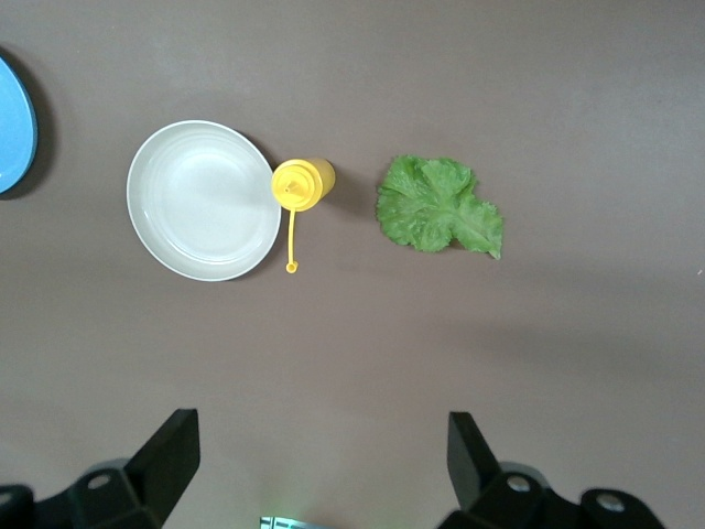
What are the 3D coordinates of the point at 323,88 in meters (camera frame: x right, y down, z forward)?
(-0.038, -0.208, 0.498)

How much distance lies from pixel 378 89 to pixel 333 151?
8.8 centimetres

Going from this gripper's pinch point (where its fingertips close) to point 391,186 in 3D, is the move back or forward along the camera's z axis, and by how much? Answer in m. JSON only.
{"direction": "forward", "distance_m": 0.340}

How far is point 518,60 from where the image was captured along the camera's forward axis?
0.47 metres

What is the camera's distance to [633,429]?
1.870ft

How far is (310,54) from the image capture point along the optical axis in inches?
19.26

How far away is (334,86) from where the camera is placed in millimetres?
496

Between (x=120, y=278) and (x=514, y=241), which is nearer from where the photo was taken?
(x=514, y=241)

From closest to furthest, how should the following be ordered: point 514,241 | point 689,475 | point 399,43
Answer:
1. point 399,43
2. point 514,241
3. point 689,475

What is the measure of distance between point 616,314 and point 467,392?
21.3 cm

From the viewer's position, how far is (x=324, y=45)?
0.48 m

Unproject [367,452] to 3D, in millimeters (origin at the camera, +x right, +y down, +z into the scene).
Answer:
(18, 273, 624)

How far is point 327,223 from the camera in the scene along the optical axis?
54.0 centimetres

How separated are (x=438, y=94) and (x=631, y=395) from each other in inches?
18.12

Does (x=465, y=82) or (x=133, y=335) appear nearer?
(x=465, y=82)

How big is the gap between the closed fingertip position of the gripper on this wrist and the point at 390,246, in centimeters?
39.0

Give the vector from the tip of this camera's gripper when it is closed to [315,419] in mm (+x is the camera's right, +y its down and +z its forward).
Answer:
(-47, 162, 454)

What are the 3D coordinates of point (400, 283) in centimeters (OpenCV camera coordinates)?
(5.8, 2.2, 55.1)

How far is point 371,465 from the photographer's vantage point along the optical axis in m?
0.63

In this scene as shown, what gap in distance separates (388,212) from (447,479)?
15.91 inches

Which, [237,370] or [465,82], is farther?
[237,370]

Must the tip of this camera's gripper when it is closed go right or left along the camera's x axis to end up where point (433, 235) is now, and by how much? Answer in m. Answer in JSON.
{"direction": "right", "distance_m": 0.104}

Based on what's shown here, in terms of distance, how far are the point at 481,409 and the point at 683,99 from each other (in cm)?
43.9

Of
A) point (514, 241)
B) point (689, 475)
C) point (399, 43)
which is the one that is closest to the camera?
point (399, 43)

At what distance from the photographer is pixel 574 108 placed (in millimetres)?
475

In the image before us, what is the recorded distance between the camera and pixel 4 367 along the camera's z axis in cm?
65.1

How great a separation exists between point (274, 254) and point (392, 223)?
6.25 inches
